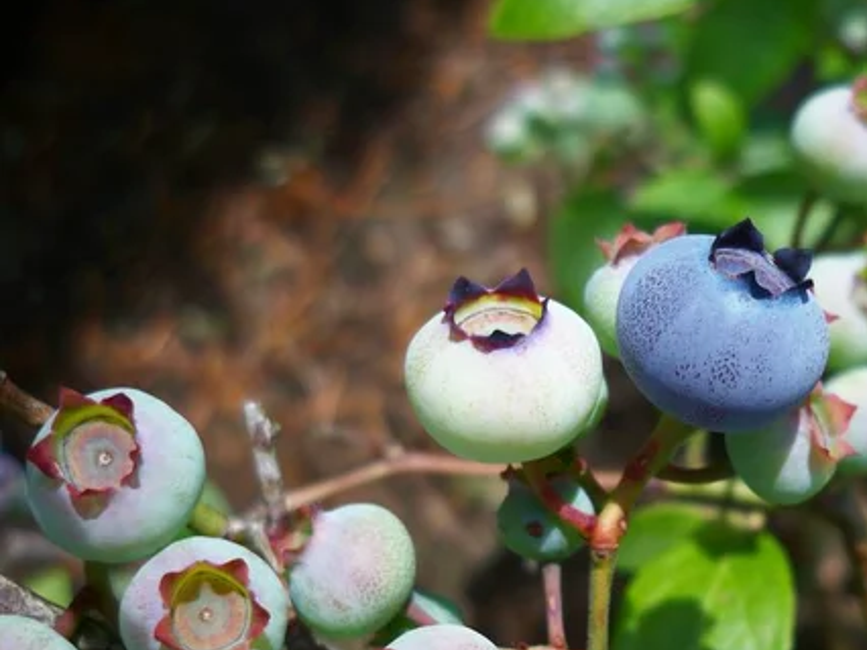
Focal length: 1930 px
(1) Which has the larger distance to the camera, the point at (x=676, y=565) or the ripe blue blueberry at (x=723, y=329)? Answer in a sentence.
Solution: Of the point at (x=676, y=565) and the ripe blue blueberry at (x=723, y=329), the more remote from the camera is the point at (x=676, y=565).
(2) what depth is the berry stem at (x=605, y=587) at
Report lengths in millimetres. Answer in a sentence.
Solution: In camera coordinates, the berry stem at (x=605, y=587) has a depth of 116 millimetres.
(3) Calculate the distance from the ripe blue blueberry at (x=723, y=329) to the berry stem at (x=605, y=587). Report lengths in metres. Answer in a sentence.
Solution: Going straight from the ripe blue blueberry at (x=723, y=329) to the berry stem at (x=605, y=587) covers 0.019 metres.
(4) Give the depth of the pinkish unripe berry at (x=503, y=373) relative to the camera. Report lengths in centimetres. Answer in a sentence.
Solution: The distance between the lens and the pinkish unripe berry at (x=503, y=373) is 10.8 centimetres.
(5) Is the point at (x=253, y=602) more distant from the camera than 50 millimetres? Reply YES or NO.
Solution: YES.
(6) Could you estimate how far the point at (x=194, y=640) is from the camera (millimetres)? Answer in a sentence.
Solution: The range from the camera to the point at (x=194, y=640) is 108 millimetres.
